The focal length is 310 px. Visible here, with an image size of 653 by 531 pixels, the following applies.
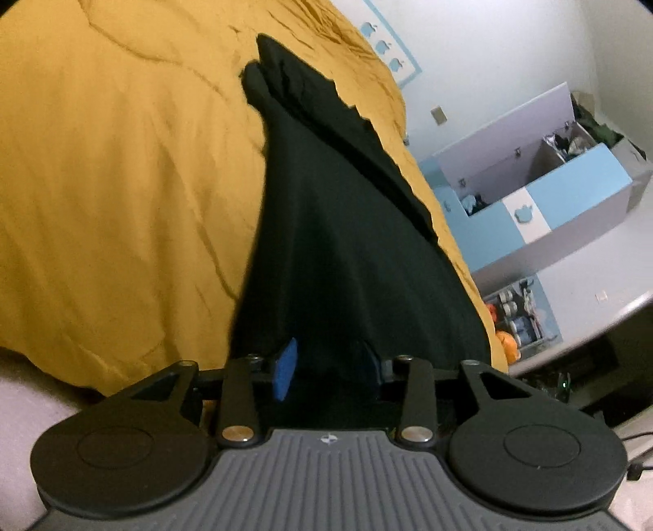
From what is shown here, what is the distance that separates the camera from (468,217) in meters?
2.059

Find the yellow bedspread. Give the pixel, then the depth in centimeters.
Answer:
[123, 163], 9.0 centimeters

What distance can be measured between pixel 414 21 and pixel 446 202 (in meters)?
1.432

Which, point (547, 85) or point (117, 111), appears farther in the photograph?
point (547, 85)

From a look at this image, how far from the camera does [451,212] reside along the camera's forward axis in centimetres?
217.6

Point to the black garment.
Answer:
(327, 229)

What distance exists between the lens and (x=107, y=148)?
8.4cm

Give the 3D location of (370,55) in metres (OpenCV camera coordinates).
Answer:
(0.258, -1.330, 1.521)

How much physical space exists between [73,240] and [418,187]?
3.461 feet

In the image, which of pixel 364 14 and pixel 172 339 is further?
pixel 364 14

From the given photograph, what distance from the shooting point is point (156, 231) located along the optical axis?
0.101 metres

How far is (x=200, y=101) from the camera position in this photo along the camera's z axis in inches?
4.87

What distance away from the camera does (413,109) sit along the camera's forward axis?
7.037 ft

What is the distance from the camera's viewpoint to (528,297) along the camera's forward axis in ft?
6.180

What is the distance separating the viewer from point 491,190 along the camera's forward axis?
234.4cm

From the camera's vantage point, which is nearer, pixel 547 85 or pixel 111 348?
pixel 111 348

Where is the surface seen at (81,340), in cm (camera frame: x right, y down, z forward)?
(-9.4, 2.6, 8.5)

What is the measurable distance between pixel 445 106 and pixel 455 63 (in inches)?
16.03

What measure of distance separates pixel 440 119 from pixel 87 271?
8.830 ft
